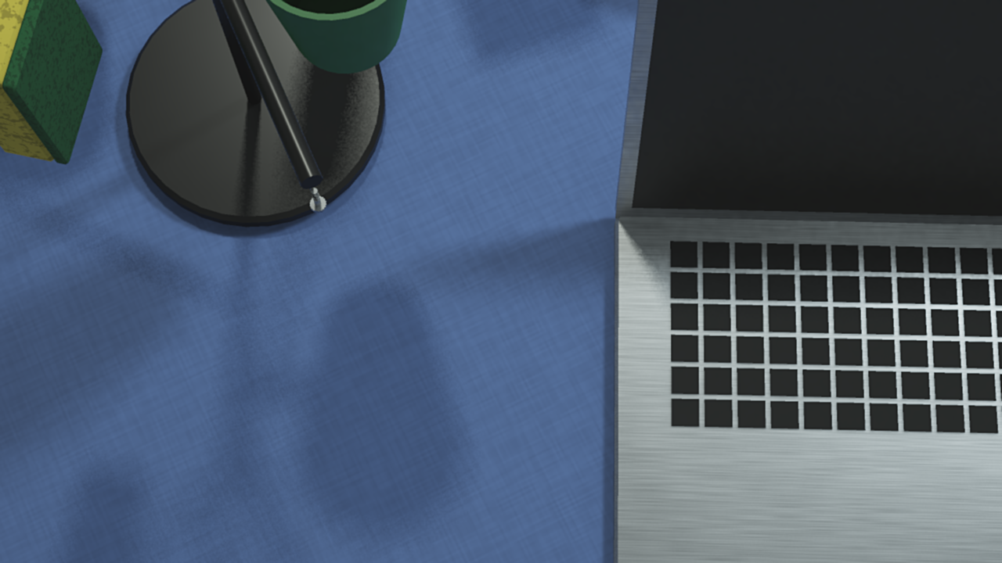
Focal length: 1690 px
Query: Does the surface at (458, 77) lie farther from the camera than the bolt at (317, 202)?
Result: Yep
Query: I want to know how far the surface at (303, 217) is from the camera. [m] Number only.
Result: 1.014
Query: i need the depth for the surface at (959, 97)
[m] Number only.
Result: 0.911
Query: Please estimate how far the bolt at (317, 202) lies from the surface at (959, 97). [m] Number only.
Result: 0.377
